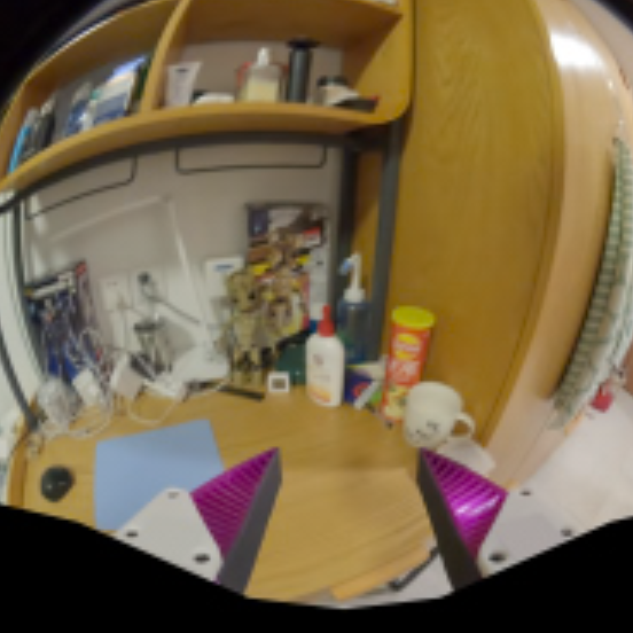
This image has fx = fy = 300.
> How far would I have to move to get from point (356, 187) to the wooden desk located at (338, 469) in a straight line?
24.3 inches.
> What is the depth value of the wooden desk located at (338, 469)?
17.5 inches.
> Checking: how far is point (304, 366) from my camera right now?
26.1 inches.
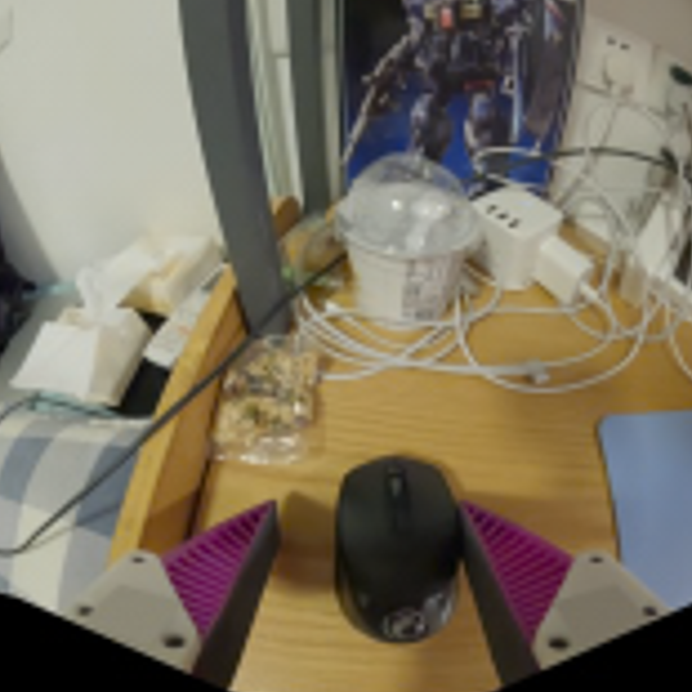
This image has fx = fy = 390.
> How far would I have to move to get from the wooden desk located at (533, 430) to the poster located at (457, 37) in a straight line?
11.4 inches.
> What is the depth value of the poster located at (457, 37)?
8.5 inches.
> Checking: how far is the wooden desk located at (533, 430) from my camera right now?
8.9 inches.
